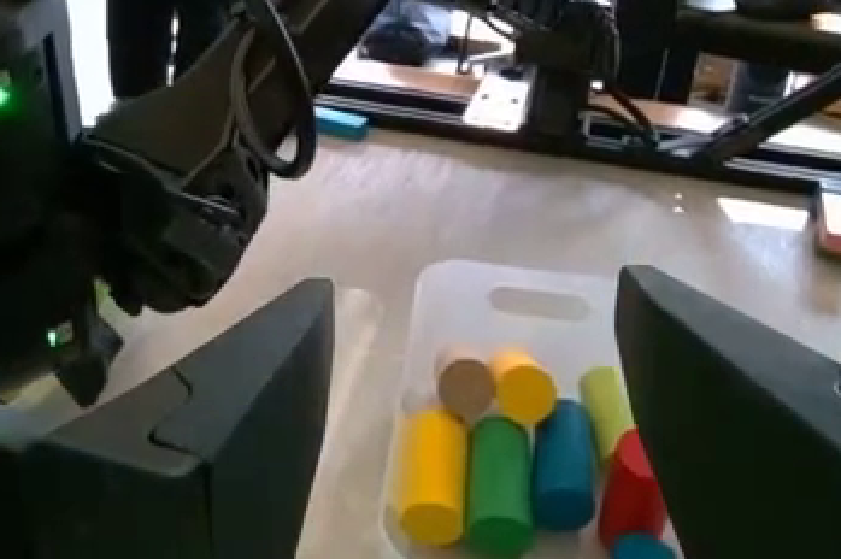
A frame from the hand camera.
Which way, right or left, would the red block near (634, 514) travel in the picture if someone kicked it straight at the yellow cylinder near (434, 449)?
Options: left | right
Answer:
left
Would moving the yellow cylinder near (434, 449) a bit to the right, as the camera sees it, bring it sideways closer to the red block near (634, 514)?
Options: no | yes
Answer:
yes
